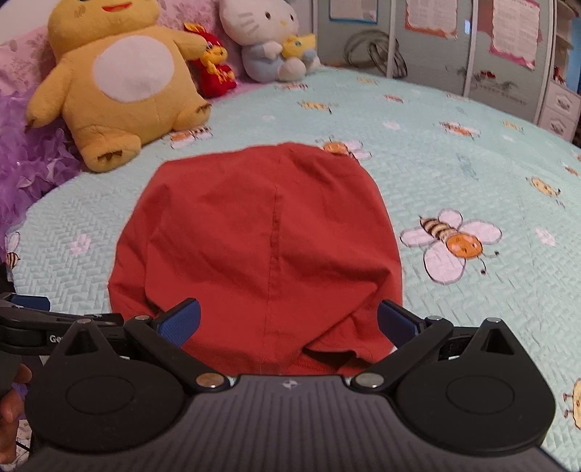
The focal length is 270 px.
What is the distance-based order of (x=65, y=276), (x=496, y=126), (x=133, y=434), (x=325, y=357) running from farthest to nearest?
(x=496, y=126) > (x=65, y=276) > (x=325, y=357) > (x=133, y=434)

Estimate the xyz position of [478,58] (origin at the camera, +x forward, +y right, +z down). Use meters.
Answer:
(1.404, 1.468, -1.407)

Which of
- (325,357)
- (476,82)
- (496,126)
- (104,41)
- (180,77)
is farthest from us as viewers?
(476,82)

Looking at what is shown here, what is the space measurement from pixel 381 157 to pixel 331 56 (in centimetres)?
208.8

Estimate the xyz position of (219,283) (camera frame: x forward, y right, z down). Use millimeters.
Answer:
(284, -78, 50)

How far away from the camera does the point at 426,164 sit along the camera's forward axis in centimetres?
52.7

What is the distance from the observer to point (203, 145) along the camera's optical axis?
1.992 feet

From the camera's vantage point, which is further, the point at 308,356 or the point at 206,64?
the point at 206,64

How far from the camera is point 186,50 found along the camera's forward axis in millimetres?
656

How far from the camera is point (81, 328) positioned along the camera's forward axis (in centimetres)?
6.5

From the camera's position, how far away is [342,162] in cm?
37.4

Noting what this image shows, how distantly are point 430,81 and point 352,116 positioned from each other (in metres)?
1.710

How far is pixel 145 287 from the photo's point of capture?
26.6 cm

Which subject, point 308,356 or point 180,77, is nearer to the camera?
point 308,356

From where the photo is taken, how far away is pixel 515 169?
0.540m

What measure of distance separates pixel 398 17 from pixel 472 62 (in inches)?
27.31

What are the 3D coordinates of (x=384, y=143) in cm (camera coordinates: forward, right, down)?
(59.8, 22.2, -22.5)

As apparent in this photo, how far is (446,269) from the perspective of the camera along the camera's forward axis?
12.71 inches

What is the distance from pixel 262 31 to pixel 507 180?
1.084m

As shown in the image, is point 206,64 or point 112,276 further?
point 206,64

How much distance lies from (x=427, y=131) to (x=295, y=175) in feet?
1.722

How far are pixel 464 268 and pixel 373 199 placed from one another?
164mm

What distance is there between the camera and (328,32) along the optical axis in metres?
1.881
